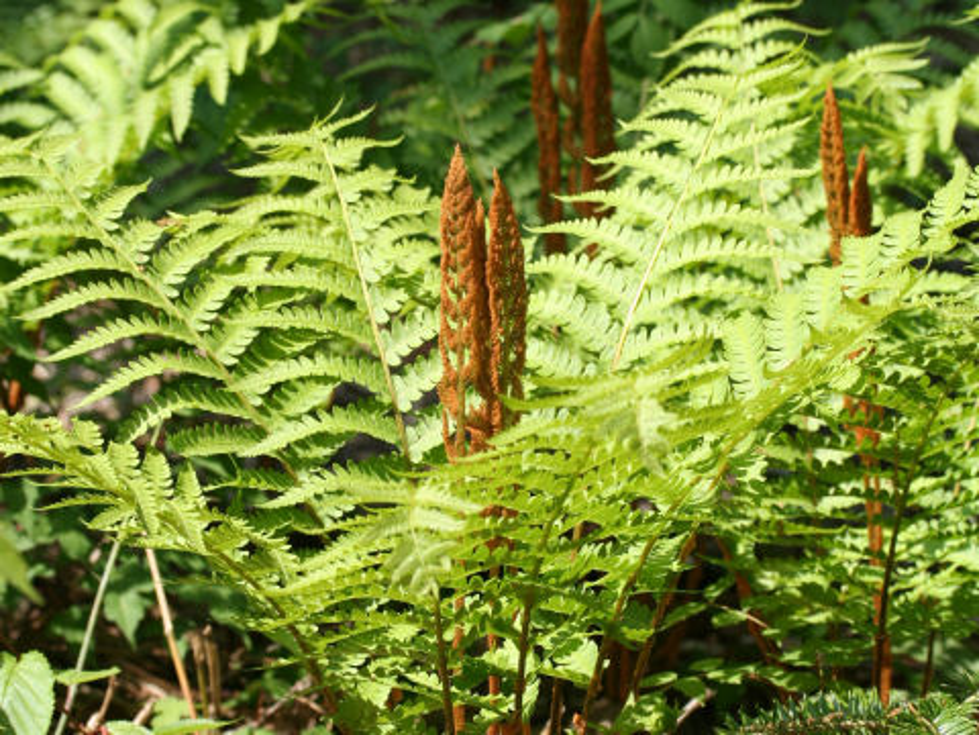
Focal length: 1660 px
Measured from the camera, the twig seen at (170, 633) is 1.72 m away.
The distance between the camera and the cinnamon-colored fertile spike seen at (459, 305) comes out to 1.34 m.
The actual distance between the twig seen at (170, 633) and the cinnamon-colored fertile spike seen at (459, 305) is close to 0.59 m.
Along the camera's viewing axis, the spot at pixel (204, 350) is 1.58 m out.
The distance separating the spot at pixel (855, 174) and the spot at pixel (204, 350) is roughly 0.64 m.
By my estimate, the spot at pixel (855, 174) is 1.55 m from the camera.
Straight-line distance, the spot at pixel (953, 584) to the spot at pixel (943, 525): 0.06 m.
